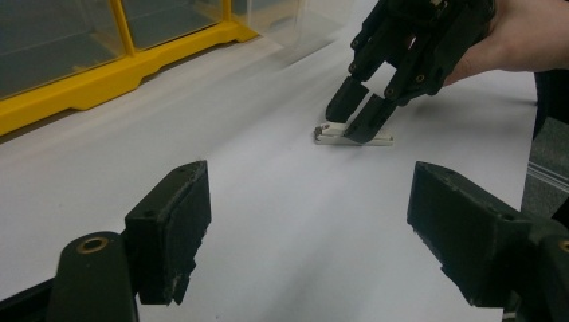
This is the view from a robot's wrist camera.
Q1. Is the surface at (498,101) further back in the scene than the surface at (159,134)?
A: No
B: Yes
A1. B

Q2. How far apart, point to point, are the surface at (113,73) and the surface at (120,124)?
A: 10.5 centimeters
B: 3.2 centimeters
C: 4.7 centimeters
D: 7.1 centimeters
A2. C

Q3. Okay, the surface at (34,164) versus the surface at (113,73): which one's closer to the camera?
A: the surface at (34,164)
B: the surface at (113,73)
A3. A

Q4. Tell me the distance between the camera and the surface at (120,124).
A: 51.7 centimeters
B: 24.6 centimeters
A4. B

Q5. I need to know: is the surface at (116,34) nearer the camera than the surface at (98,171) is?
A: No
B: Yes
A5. A

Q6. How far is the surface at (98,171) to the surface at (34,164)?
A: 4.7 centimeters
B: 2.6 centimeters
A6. A

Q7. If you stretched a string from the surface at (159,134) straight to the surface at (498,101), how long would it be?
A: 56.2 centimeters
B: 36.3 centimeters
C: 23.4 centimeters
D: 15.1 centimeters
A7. B

